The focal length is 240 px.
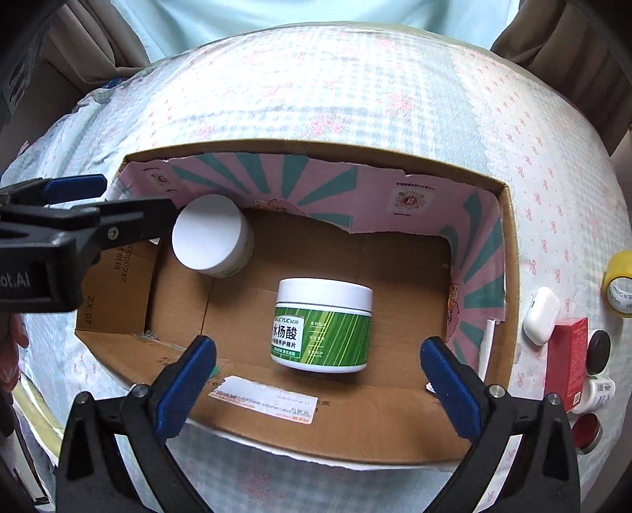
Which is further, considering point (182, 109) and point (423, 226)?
point (182, 109)

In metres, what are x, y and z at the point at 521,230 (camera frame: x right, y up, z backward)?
(0.220, 0.043, -0.189)

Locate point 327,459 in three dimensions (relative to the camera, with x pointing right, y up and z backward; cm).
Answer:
(0.5, -9.2, -9.1)

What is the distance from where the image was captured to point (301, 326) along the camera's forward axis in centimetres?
14.1

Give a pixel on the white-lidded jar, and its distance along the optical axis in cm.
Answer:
(211, 241), 18.1 cm

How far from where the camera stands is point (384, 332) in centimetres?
18.9

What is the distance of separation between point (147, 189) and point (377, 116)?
26.2 cm

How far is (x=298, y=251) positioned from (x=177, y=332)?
148mm

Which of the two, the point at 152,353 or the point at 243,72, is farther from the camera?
the point at 243,72

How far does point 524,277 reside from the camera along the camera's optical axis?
18.1 cm

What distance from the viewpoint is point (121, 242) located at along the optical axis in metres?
0.065

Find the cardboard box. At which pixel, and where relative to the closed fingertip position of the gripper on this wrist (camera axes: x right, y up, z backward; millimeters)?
(395, 418), offset (48, -57, 3)

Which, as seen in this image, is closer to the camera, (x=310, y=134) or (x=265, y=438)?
(x=265, y=438)

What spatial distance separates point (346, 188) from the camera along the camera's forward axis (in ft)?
0.496

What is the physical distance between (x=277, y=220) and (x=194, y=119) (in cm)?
24.2

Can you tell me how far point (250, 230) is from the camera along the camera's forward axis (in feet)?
0.675

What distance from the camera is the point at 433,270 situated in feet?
0.636

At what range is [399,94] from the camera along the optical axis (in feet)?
0.794

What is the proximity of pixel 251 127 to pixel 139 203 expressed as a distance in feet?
0.776

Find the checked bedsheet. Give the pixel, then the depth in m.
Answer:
(356, 87), 0.253 m
